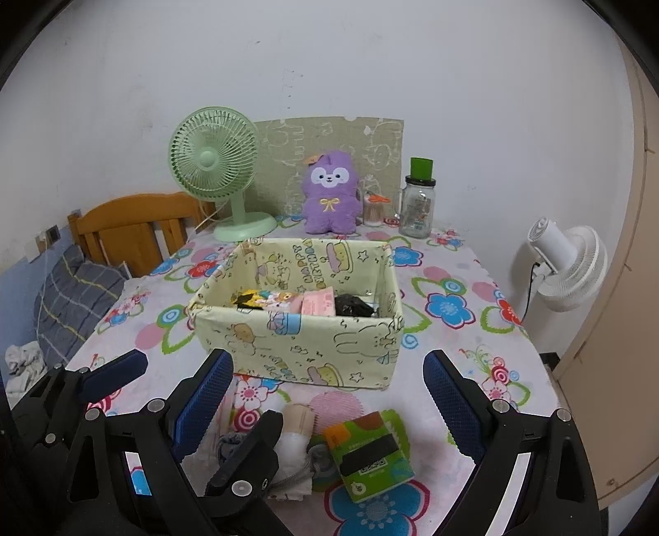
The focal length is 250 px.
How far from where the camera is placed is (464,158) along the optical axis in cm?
56.6

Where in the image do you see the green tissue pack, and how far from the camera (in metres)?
[368, 452], 0.167 metres

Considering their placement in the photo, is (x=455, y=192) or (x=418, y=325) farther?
(x=455, y=192)

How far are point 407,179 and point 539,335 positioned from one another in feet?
3.344

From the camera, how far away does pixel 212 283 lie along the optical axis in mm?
250

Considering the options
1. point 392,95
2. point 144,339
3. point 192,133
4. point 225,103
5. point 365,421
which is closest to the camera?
point 365,421

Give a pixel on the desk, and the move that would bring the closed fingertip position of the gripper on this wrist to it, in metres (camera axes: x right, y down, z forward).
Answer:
[474, 268], offset (0.292, -0.064, 0.318)

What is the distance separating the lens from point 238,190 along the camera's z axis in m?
0.508

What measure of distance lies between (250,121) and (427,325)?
48.7 centimetres

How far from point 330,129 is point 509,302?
33.83 inches

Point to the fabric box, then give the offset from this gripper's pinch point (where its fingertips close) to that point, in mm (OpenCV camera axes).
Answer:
[297,342], offset (-27, 15, 82)

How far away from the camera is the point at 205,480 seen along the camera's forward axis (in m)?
0.154

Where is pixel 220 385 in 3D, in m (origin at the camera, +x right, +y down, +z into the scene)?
(-0.044, 0.043, 0.092)

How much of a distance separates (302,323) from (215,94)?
2.390 ft

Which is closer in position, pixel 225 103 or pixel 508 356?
pixel 508 356

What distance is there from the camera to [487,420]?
0.198 feet

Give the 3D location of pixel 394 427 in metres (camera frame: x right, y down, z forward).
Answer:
(0.063, 0.137, 0.205)

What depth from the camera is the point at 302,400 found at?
0.236 metres

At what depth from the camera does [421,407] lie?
8.71 inches

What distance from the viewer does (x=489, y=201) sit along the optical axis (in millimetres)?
617
